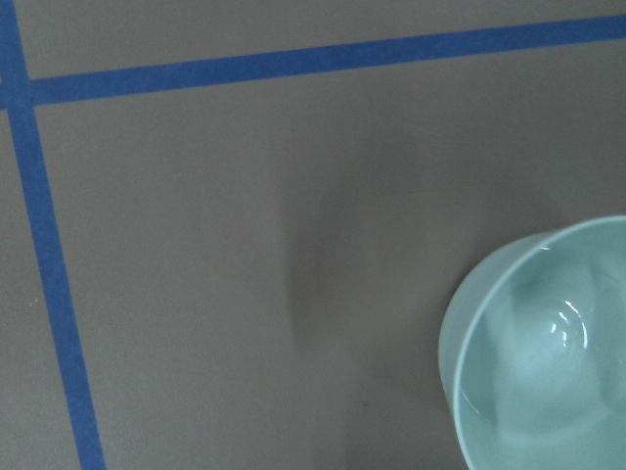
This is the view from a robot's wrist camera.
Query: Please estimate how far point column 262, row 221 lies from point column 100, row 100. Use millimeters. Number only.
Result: 82
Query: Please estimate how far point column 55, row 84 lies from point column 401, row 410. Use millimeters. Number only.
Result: 205
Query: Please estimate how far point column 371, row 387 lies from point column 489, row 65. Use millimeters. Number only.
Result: 153
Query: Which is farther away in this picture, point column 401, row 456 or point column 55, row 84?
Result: point column 401, row 456
